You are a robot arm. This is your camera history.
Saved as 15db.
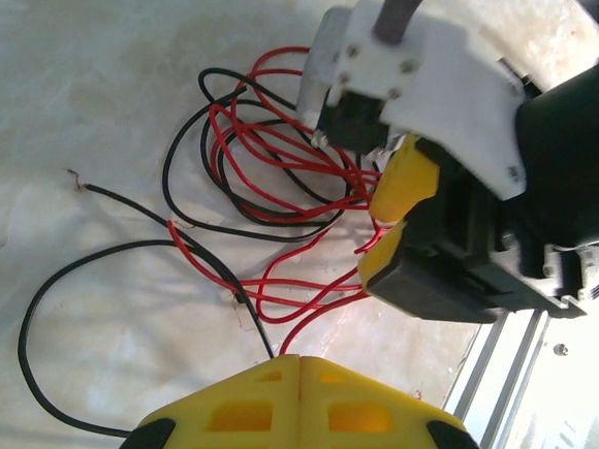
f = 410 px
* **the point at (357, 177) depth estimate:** 26.2 cm
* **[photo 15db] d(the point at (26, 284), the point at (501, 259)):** 21.0 cm
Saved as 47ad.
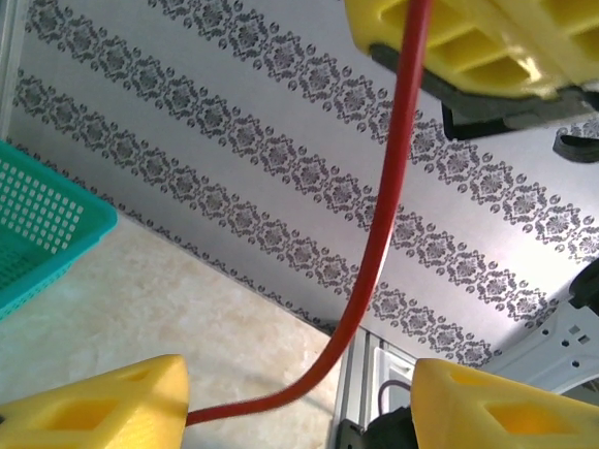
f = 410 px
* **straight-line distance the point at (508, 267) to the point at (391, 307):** 20.1 cm
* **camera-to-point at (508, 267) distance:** 65.0 cm
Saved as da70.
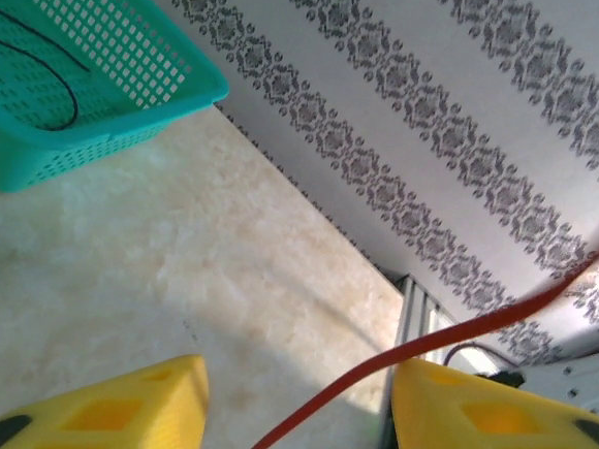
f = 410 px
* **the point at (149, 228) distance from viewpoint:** 39.1 cm
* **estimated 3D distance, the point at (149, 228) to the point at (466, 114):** 44.6 cm
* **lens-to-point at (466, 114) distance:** 56.8 cm
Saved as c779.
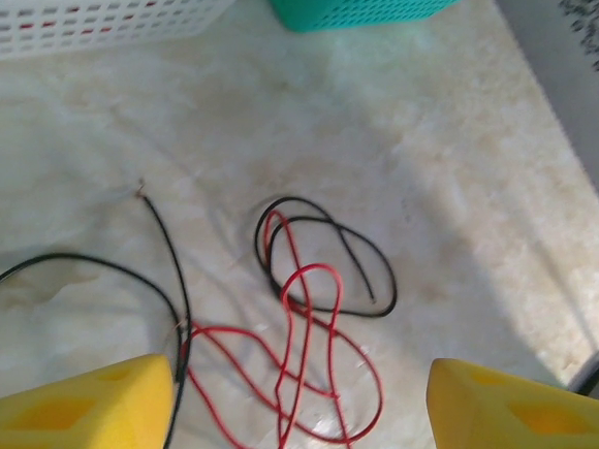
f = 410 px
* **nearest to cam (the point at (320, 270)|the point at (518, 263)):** the point at (320, 270)
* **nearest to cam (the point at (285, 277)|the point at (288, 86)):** the point at (285, 277)
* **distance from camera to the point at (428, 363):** 32.0 cm
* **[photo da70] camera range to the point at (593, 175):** 54.9 cm
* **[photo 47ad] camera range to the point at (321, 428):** 52.9 cm
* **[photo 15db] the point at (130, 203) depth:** 22.3 cm
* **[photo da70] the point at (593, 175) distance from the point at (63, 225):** 63.6 cm
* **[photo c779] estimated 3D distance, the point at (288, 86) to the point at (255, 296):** 17.5 cm
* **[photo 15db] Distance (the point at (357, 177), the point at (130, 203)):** 13.8 cm
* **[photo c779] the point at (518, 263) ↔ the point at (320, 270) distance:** 23.2 cm
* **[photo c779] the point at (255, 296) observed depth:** 27.0 cm
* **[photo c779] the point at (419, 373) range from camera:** 31.4 cm
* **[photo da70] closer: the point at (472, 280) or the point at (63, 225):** the point at (63, 225)
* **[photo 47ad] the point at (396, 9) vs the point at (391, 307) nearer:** the point at (396, 9)
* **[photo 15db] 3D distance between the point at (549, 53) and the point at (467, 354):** 33.3 cm
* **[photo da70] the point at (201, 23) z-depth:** 63.6 cm
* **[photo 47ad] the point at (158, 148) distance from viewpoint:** 68.4 cm
